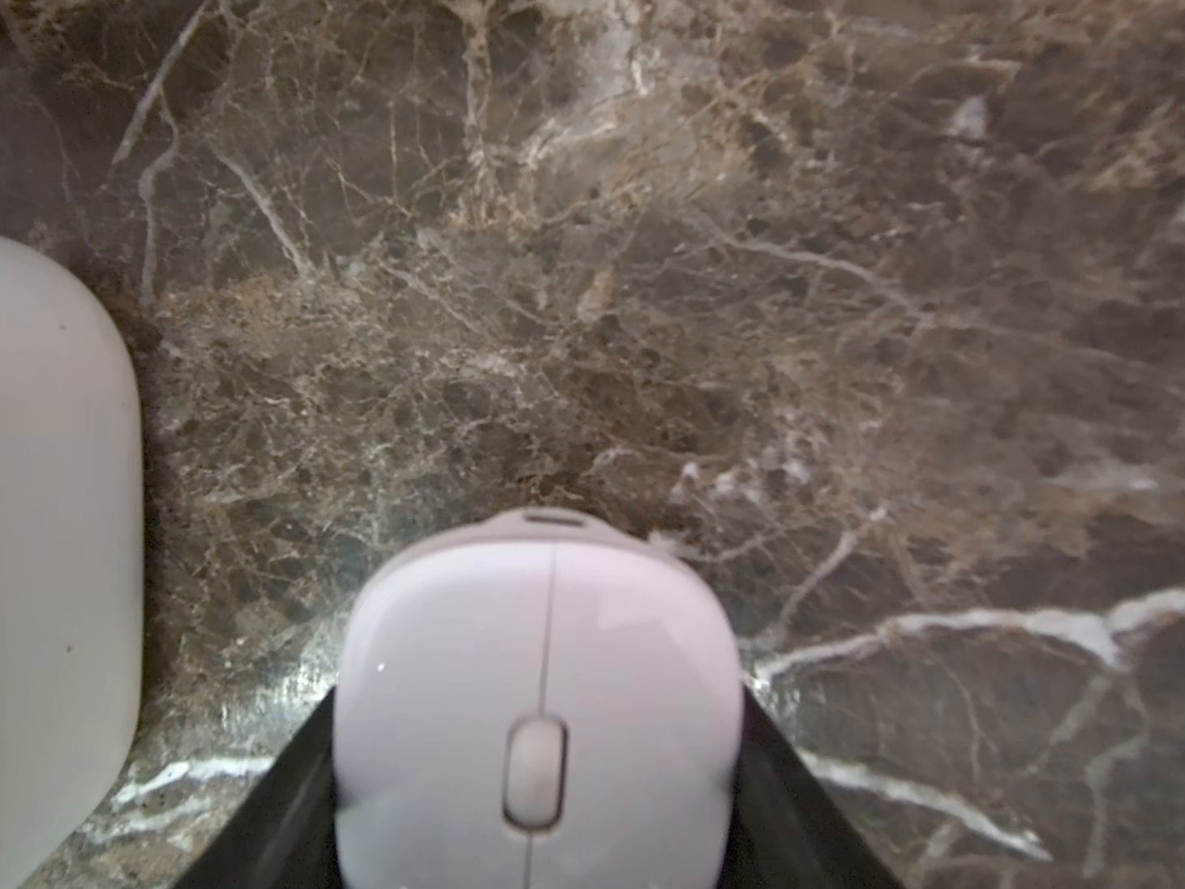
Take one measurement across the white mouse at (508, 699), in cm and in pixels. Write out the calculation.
Actual size ≈ 5.5 cm
Edge pixels: (336, 699), (742, 699)
Apparent size = 742 − 336 = 406 px
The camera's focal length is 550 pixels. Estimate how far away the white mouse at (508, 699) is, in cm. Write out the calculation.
Depth = focal length × actual size ÷ apparent size = 550 × 5.5 ÷ 406 = 7.5 cm
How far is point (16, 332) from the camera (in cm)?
10.2
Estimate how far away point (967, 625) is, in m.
0.118
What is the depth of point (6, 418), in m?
0.096
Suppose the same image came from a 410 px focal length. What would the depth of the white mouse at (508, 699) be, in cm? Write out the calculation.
Depth = focal length × actual size ÷ apparent size = 410 × 5.5 ÷ 406 = 5.6 cm
